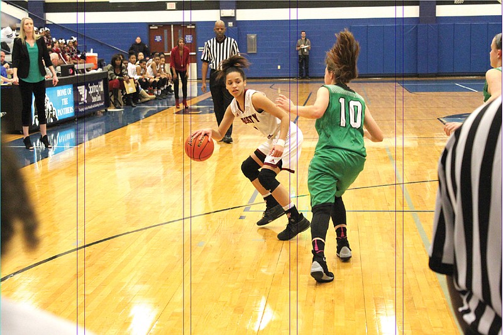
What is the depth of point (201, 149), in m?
4.273
